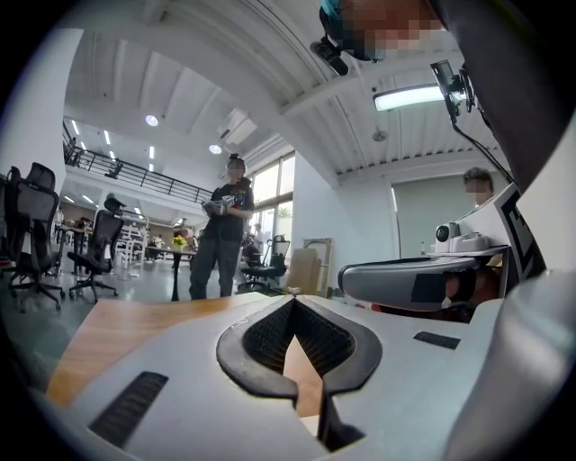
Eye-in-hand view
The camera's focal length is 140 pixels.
[request] Distance from point (353, 249) to point (167, 200), in m? A rough figure will do.
[reply] Close to 5.9 meters.
[request] Tell me the distance from the viewpoint to point (390, 175). Give it in m. A rough figure will do.
[reply] It's 2.2 meters away.
[request] Not the pixel distance, the real one: how far is point (390, 175) from point (277, 156), in m? A rough figure will do.
[reply] The distance is about 3.4 meters.
